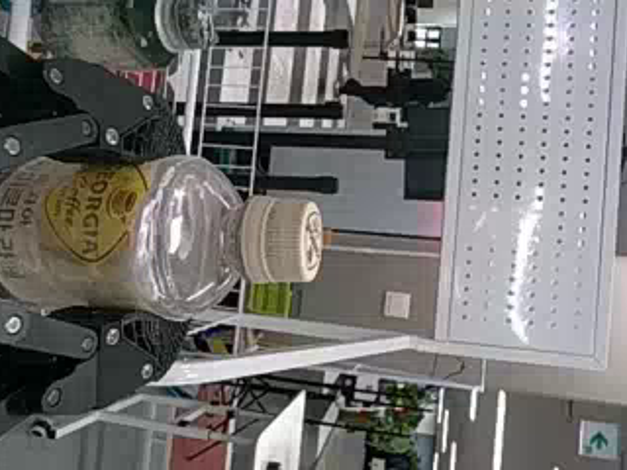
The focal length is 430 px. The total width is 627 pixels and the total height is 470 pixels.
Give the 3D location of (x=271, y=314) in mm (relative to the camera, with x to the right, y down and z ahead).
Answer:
(-185, 353, 1913)

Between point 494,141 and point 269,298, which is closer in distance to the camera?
point 494,141

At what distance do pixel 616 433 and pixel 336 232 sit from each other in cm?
215.8

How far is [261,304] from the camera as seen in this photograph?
1941 mm

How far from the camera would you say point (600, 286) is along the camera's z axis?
45.9 centimetres

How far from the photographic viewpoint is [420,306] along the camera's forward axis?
6.771 feet

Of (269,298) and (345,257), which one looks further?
(345,257)

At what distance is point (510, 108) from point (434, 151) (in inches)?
36.95

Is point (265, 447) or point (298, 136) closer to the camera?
point (265, 447)

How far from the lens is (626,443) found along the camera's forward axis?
8.061 ft

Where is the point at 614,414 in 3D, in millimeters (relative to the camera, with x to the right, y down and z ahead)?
(1896, 1132, 2558)

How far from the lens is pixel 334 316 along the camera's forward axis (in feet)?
7.183

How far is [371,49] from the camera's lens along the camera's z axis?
710.4cm

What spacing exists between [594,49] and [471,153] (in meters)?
0.192

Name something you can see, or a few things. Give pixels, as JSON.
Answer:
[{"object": "bottle", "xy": [194, 235]}]

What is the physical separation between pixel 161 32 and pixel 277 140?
117.1 centimetres

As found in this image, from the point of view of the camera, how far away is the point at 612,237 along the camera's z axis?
459 millimetres

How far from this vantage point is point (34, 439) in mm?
1439
